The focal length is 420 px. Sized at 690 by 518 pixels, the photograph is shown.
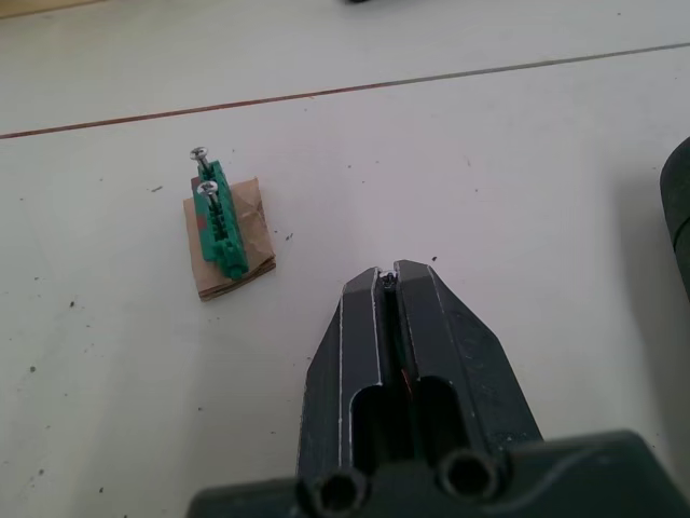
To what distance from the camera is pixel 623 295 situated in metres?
0.108

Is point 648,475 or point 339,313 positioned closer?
point 648,475

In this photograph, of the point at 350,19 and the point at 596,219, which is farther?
the point at 350,19

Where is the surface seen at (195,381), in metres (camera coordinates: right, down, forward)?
(-0.036, 0.030, 0.103)

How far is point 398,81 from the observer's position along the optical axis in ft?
0.616

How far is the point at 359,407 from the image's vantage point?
2.47 inches

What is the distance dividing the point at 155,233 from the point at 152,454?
0.217ft

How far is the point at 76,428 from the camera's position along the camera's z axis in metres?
0.098

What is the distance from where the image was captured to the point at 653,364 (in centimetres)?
9.5

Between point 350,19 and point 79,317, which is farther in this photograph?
point 350,19

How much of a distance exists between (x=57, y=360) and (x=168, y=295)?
0.105ft

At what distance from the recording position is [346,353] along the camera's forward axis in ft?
0.231

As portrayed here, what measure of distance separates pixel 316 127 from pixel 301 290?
0.075 meters

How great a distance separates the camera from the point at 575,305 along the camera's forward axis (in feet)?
0.347

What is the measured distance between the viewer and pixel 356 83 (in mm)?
186

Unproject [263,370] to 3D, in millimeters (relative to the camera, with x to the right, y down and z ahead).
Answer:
(-20, 28, 104)

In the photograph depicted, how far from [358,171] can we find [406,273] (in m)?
0.070

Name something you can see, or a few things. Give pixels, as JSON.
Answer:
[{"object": "tiny metal screw", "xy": [387, 276]}]
